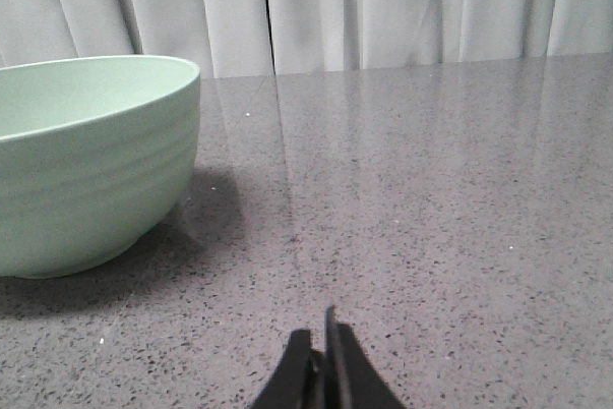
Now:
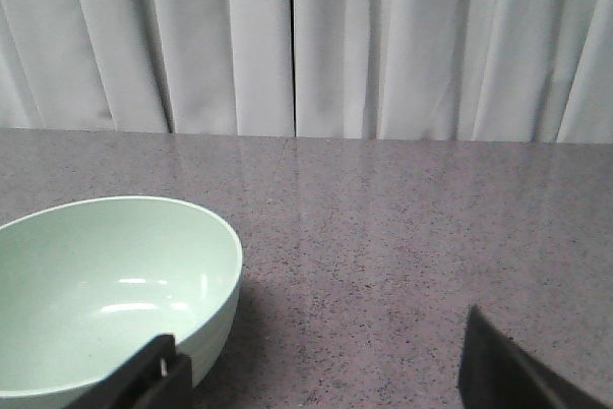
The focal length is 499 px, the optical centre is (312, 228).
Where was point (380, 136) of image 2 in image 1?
[363, 66]
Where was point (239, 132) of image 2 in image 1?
[215, 75]
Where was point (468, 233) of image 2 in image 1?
[460, 119]
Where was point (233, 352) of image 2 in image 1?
[203, 216]
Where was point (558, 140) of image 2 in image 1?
[549, 54]
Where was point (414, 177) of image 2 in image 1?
[400, 89]
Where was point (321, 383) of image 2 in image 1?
[302, 230]
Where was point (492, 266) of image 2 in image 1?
[488, 138]
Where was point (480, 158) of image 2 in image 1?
[468, 73]
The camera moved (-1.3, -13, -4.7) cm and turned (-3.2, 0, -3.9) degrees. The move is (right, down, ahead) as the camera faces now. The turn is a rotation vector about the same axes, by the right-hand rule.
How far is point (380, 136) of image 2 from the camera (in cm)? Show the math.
In image 1: (363, 66)
Lens distortion: small
Corrected for the turn = (363, 66) rotated by (3.2, 0, 3.9) degrees = (376, 39)
Parallax in y = 39 - 136 = -97 px
Pixels from centre = 39 - 228 = -189 px
Depth = (focal length * move down - pixels from centre * move ahead) / parallax = (499 * (-13) - (-189) * (-4.7)) / (-97) = (-6487 - 888.3) / (-97) = -7375.3 / (-97) = 76.0 cm
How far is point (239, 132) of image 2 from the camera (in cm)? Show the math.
In image 1: (215, 75)
Lens distortion: small
Corrected for the turn = (215, 75) rotated by (3.2, 0, 3.9) degrees = (225, 38)
Parallax in y = 38 - 132 = -94 px
Pixels from centre = 38 - 228 = -190 px
Depth = (focal length * move down - pixels from centre * move ahead) / parallax = (499 * (-13) - (-190) * (-4.7)) / (-94) = (-6487 - 893) / (-94) = -7380 / (-94) = 78.5 cm
